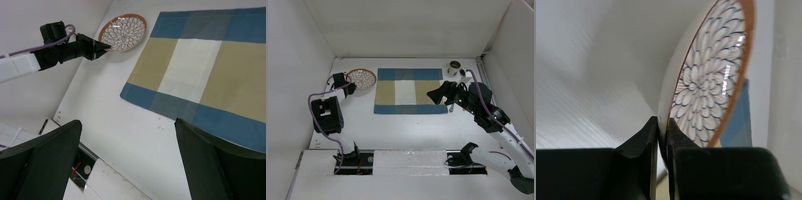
point (751, 34) z-depth:
20.8 centimeters.
distance camera to point (723, 111):
24.4 centimeters.
point (576, 122) depth:
14.7 centimeters.
measured depth of the plate at (711, 83):
20.7 centimeters.
point (717, 12) depth (from camera):
15.2 centimeters.
the plate at (711, 83) to point (717, 12) straight line:
8.2 centimeters.
